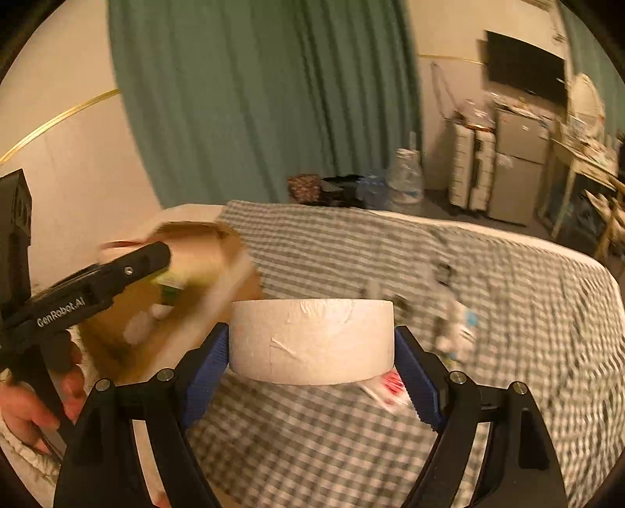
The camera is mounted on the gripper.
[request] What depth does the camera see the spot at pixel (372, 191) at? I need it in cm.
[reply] Approximately 154.5 centimeters.
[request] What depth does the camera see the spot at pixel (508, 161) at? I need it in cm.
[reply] Approximately 103.5 centimeters.
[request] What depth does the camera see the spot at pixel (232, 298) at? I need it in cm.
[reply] Approximately 32.1 centimeters.
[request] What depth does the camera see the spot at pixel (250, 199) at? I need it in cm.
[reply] Approximately 135.2 centimeters.
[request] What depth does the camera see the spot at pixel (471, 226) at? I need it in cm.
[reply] Approximately 41.2 centimeters.
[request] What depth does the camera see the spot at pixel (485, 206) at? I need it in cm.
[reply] Approximately 133.4 centimeters.
